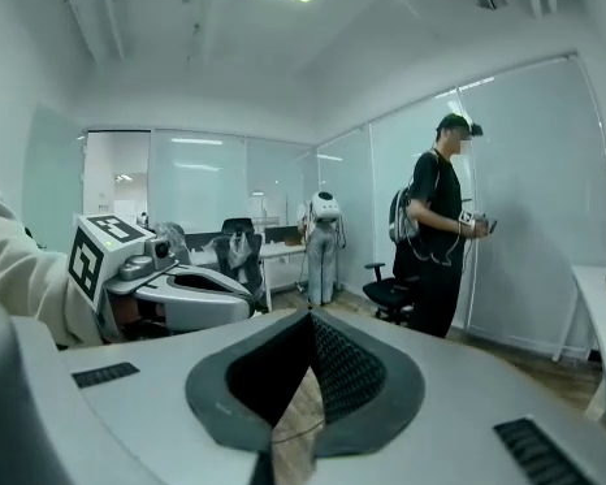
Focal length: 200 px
Looking at the spot at [384, 230] and the spot at [464, 215], what sits nearer the lens is the spot at [464, 215].
The distance from the camera to the spot at [184, 198] comes out to 2.15m.
The spot at [169, 57] lies at roughly 1.61m from the camera.
The estimated depth of the spot at [317, 256] from the camera is 2.28m.
From the lens, the spot at [200, 66] is about 1.85m away.
Looking through the camera, the spot at [254, 237] is about 1.98m away.
